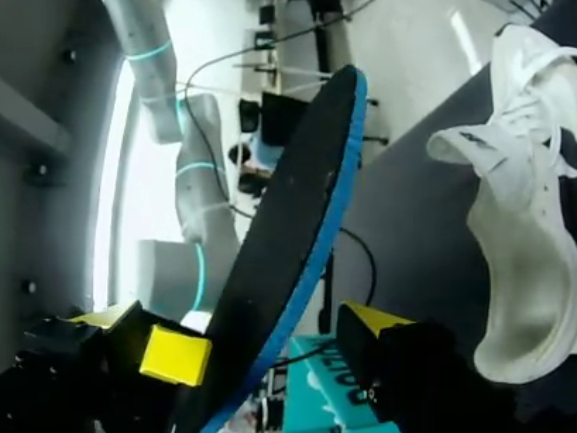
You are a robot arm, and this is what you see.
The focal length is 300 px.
**Question:** Compute the depth of point (37, 233) in camera coordinates.
**Answer:** about 2.40 metres

**Question:** In this picture, how far from the camera is point (34, 148)?
**Answer:** about 2.12 metres

**Question:** Tell me the distance from the viewpoint to point (278, 145).
**Answer:** about 2.08 metres

**Question:** Next: point (447, 260) or point (326, 371), which is closer to the camera?
**Answer:** point (447, 260)

**Question:** In this photo, does point (10, 107) lie less than 0.7 metres from the point the shot was taken from?
**Answer:** no

**Question:** Quick check: how far is point (10, 107) from point (430, 58)?
**Answer:** about 3.02 metres

